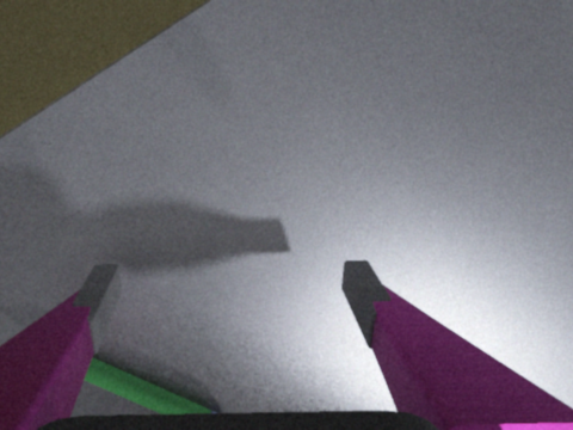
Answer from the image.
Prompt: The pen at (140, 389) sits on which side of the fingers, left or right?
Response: Easy: left.

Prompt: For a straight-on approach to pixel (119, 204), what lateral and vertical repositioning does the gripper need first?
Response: 4.5 cm to the left and 1.6 cm up.

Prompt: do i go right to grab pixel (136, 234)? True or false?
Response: false

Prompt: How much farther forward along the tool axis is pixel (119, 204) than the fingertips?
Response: 3.1 cm forward.

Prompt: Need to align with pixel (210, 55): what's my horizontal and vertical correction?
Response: That's 0.8 cm to the left and 7.2 cm up.

